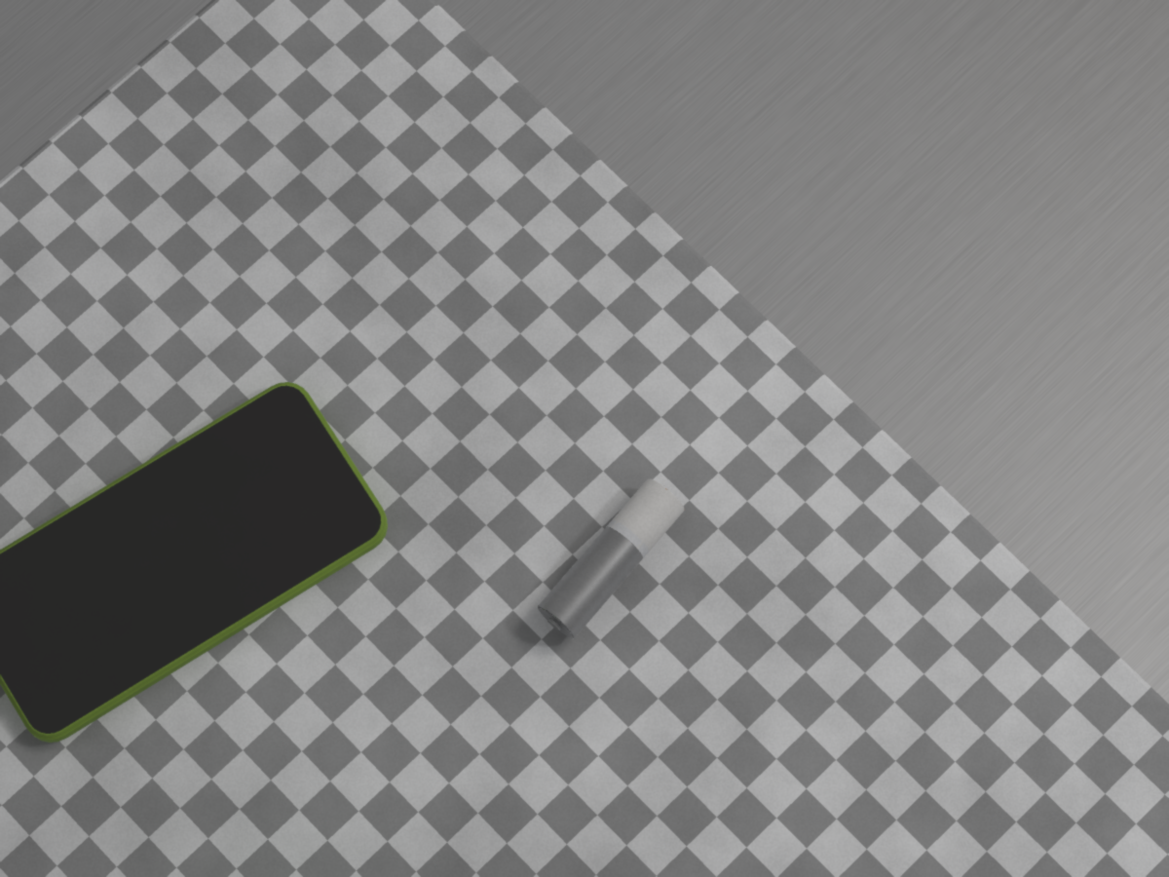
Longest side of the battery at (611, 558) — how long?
approx. 6.7 cm

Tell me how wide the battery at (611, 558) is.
approx. 1.7 cm

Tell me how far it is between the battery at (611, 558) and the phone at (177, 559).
approx. 16.4 cm

